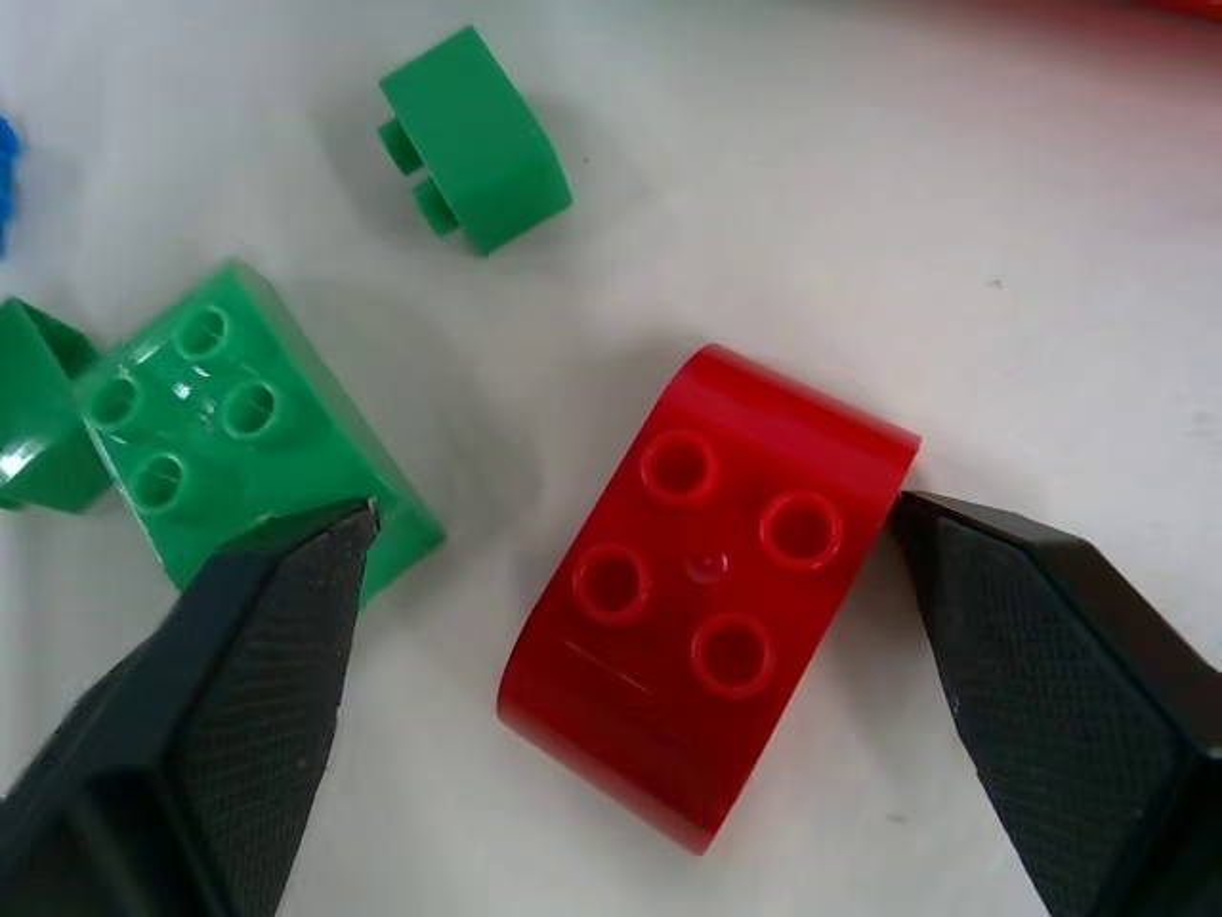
* **the large green block near (251, 432) camera range:** 11 centimetres
* **camera range to the red block near (715, 583):** 9 centimetres
* **approx. length of the red block near (715, 583):** 5 centimetres
* **the red block near (715, 583) est. width:** 3 centimetres
